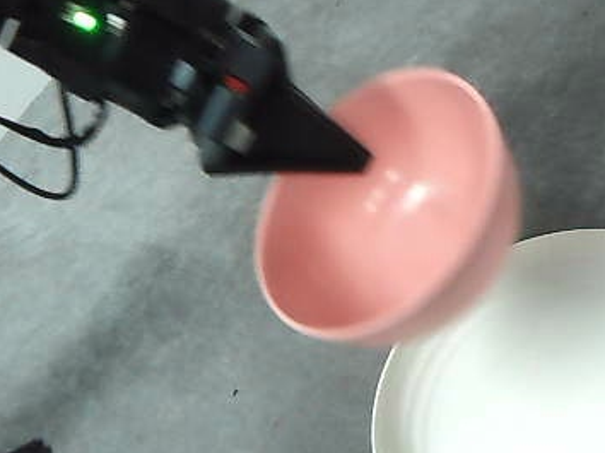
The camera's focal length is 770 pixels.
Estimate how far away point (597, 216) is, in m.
0.44
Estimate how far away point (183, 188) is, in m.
0.64
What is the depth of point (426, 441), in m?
0.41
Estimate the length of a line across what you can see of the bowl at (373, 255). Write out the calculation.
Actual size ≈ 13.0 cm
Edge pixels: (298, 331), (488, 104)
Size in the image = sqrt((488 - 298)^2 + (331 - 104)^2) = 296 px
